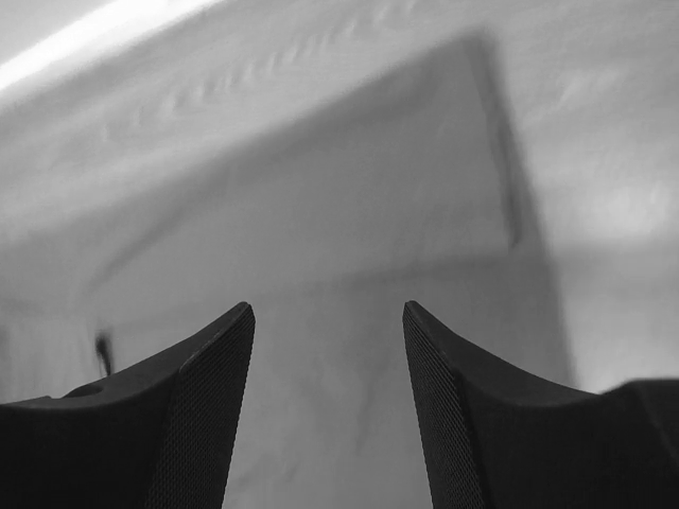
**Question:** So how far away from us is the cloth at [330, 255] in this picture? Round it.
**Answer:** 29 cm

